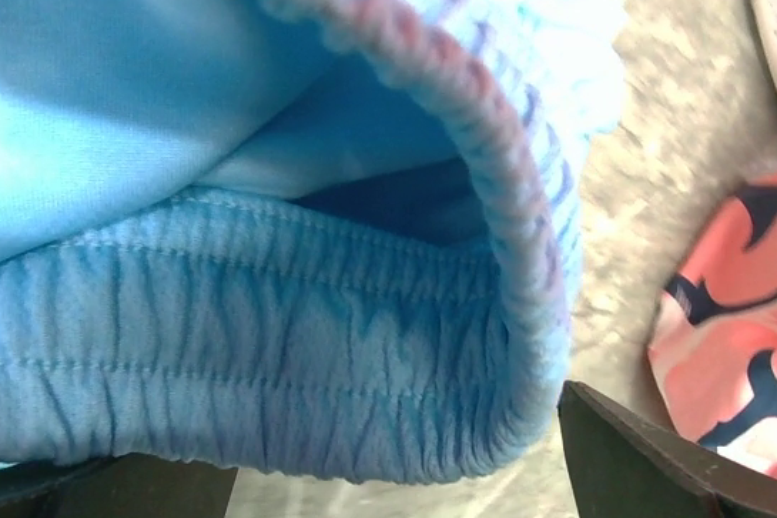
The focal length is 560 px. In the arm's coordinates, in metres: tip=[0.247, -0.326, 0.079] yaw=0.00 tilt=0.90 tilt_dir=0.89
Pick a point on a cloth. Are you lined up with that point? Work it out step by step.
Cloth: at (275, 241)
Where the gripper would land if it went straight down: (294, 339)
Gap right in the picture ≈ -0.040 m
Gap up in the picture ≈ 0.042 m
Picture right, in the arm's axes = (cos(yaw), sin(yaw)) = (cos(0.00), sin(0.00)) = (1.000, 0.000)
Picture up, in the arm's axes = (-sin(yaw), cos(yaw)) = (0.000, 1.000)
Move = gap right × picture right + gap up × picture up = -0.040 × (1.000, 0.000) + 0.042 × (0.000, 1.000) = (-0.040, 0.042) m
Target = tip + move = (0.247, -0.326) + (-0.040, 0.042) = (0.207, -0.284) m
Distance to move = √((-0.040)² + 0.042²) = 0.058 m
Lined up (within 0.02 m)? 0.058 ≥ 0.02, so no
